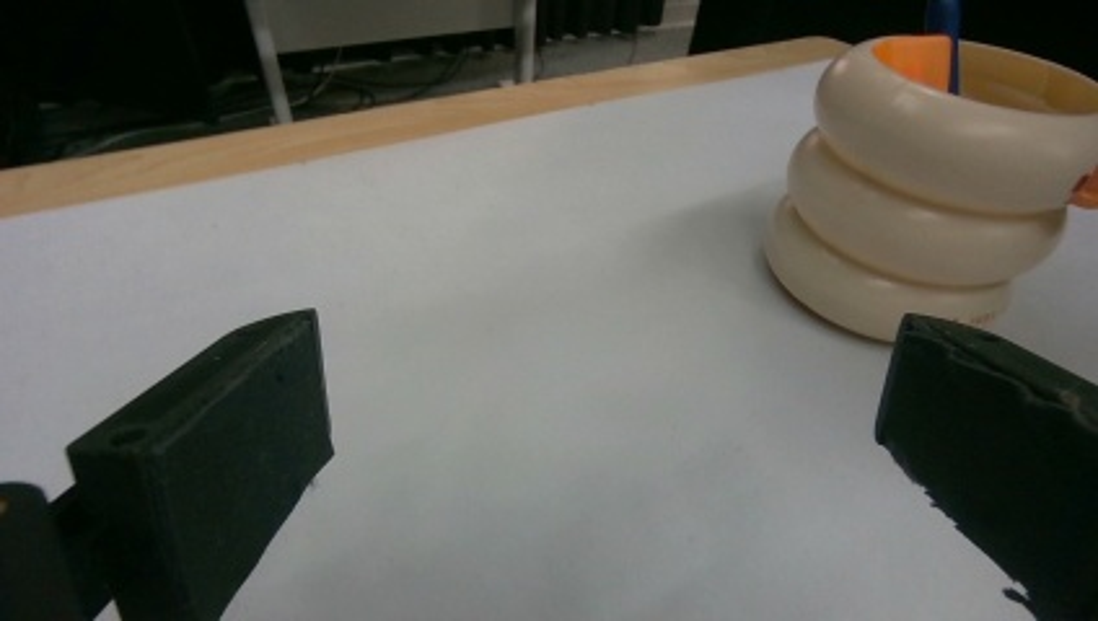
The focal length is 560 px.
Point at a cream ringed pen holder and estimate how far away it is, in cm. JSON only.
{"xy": [936, 174], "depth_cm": 18.8}
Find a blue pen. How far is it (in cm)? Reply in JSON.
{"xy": [938, 27], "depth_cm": 22.3}
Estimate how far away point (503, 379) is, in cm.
21.1
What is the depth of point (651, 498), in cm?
17.9
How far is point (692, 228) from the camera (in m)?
0.293
